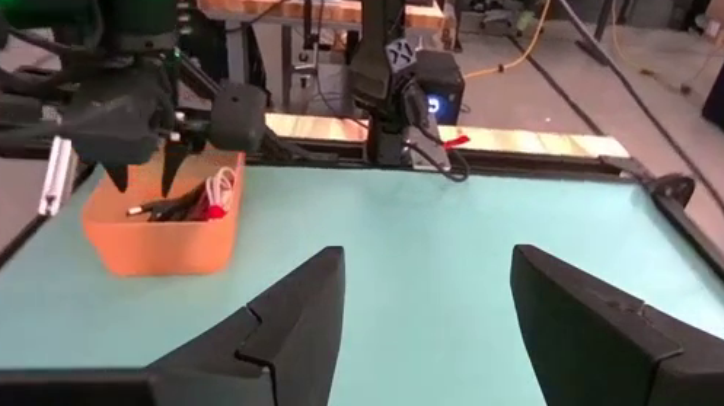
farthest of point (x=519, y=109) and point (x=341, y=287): point (x=519, y=109)
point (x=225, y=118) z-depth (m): 0.375
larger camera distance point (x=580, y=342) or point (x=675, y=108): point (x=675, y=108)
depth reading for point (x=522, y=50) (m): 3.626
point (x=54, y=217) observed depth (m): 0.520
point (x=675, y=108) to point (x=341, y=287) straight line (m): 3.628
